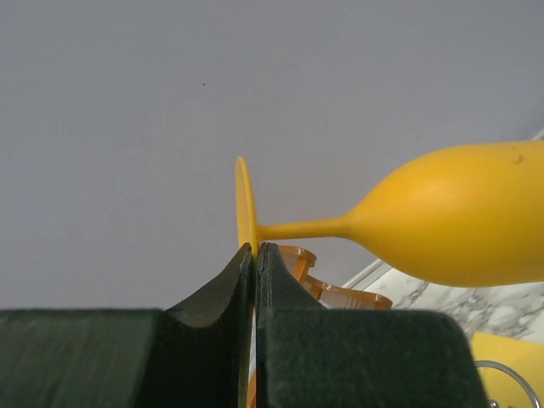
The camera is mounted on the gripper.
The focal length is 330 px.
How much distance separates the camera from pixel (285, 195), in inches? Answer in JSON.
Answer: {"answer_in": 22.7}
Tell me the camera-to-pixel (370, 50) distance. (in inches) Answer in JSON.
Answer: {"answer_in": 18.8}
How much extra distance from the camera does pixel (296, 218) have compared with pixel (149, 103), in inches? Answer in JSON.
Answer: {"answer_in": 6.6}
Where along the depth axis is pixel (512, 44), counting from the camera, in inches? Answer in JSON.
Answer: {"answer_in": 20.8}
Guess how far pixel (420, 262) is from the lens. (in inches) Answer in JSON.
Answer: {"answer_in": 6.1}
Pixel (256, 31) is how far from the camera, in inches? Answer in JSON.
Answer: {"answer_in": 16.9}
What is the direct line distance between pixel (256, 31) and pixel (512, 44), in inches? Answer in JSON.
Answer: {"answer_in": 16.5}
